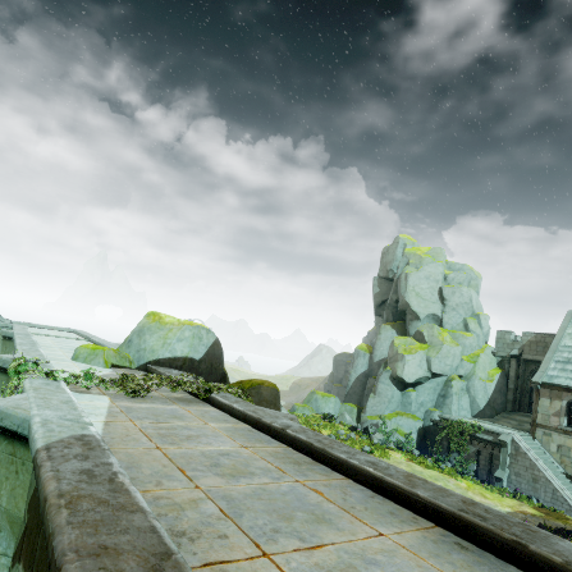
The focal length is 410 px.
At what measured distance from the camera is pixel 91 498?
290cm

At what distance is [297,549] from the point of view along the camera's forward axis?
3164 millimetres

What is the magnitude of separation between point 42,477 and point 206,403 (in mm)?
5760

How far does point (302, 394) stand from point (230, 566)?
68800 mm

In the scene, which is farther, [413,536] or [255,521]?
[413,536]

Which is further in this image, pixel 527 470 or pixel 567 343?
pixel 567 343

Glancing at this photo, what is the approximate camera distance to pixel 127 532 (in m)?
2.51

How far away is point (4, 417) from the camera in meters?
4.92

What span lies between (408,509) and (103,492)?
3213 millimetres

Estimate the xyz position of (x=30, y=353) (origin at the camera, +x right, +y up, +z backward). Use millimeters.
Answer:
(-6787, -1825, -10402)

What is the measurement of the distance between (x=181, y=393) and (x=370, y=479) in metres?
5.90

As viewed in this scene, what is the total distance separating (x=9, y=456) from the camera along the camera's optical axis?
195 inches

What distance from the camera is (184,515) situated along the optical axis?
11.2 feet

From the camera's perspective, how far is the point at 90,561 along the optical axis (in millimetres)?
2151

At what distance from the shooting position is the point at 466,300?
129 feet

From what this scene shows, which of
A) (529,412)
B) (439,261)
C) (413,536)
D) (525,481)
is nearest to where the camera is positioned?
(413,536)

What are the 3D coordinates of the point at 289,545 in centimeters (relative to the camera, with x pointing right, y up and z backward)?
(2, -210, -320)

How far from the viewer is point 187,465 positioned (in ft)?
15.3

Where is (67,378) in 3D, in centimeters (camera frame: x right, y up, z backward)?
(-426, -181, -765)

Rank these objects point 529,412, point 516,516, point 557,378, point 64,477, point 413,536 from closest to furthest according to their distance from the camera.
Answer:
point 64,477 → point 413,536 → point 516,516 → point 557,378 → point 529,412

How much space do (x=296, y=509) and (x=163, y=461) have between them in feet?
5.60

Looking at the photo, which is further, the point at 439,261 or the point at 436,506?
the point at 439,261

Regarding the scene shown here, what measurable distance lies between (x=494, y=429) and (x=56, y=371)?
3007 centimetres
